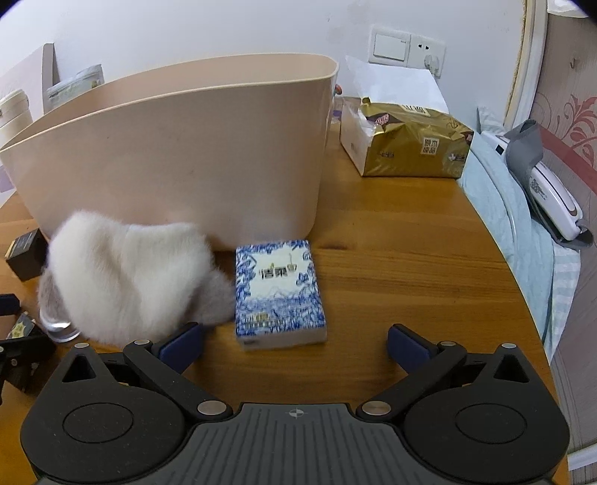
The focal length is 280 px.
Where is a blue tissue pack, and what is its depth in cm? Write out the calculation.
Position in the image: (278, 302)
Edges: (235, 299), (318, 290)
Span in pixels = √((318 - 235)² + (299 - 290)²) = 83 px
Actual span ≈ 4.5 cm
Depth = focal length × actual span / span in pixels = 280 × 4.5 / 83 = 15.2 cm
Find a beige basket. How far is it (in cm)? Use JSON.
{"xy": [218, 143], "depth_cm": 12.1}
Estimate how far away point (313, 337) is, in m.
0.142
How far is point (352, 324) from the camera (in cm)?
15.9
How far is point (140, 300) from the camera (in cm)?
12.5
